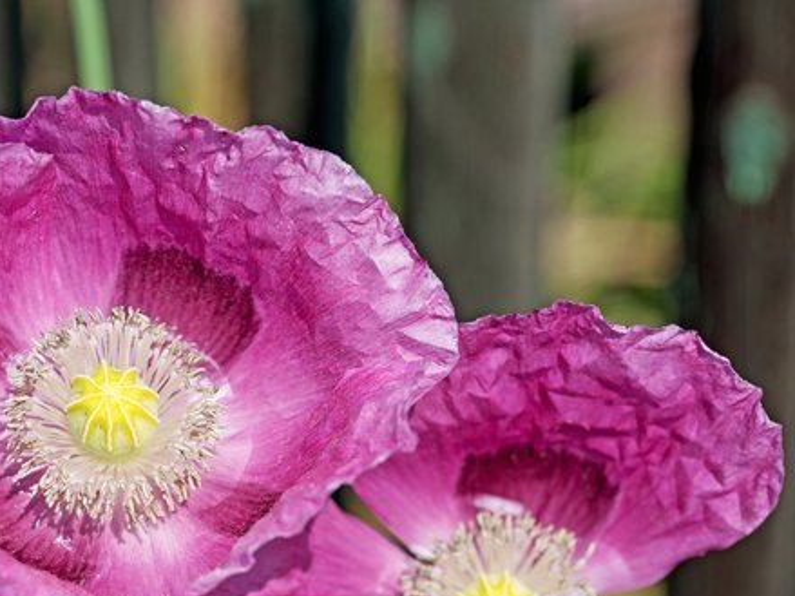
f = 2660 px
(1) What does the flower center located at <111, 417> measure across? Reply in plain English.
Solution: Roughly 3.3 cm.
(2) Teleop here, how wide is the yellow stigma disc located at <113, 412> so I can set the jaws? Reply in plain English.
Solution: My estimate is 1.3 cm.
